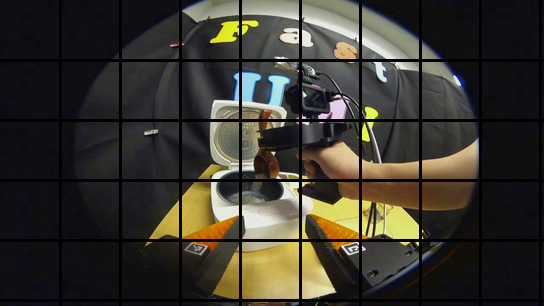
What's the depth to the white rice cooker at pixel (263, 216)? About 23.2 centimeters.
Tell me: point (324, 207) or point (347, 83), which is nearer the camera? Point (324, 207), I think.
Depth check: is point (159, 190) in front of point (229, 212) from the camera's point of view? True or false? false
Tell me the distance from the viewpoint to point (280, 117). Close to 41.8 centimeters.
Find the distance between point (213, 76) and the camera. I'd estimate 59.6 centimeters.
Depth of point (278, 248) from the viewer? About 30.4 centimeters.
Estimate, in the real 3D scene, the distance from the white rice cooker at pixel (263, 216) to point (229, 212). The distance is about 6.5 centimeters.
